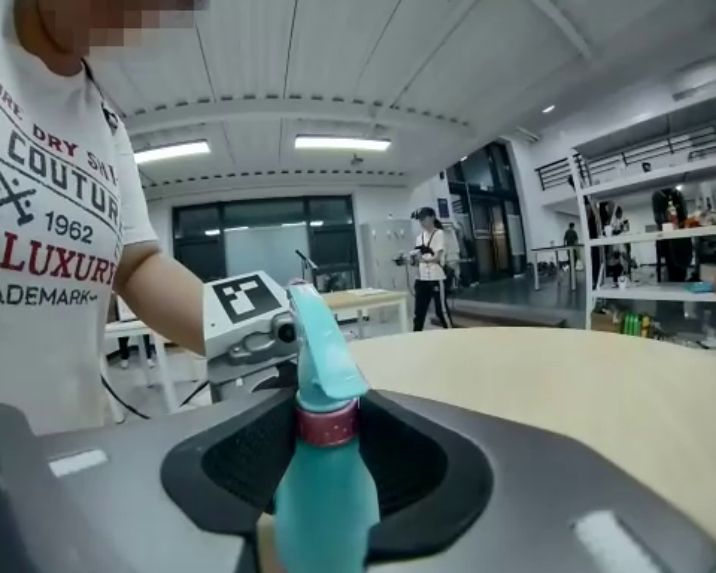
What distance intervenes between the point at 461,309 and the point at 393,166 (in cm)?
276.3

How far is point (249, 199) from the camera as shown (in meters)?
3.684

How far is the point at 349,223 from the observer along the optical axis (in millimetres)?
4422

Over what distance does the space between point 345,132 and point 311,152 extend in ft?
2.224

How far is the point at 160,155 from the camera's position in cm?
173.6

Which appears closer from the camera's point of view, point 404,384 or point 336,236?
point 404,384

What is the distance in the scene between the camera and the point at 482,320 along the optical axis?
3076 mm

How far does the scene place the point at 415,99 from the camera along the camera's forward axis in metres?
2.108

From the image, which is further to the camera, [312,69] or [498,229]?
[498,229]

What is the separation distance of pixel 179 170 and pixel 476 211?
242.29 inches

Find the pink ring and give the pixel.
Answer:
[327,423]

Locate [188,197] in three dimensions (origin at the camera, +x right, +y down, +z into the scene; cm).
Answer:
(-297.8, -158.6, 316.7)

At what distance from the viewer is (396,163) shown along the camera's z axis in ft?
12.322

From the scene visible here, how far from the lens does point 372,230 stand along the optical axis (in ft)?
12.420

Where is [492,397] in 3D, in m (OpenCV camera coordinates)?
(0.224, 0.181, 0.329)

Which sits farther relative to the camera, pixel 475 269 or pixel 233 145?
pixel 475 269

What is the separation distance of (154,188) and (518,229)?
8350 mm

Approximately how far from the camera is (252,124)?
2.116m
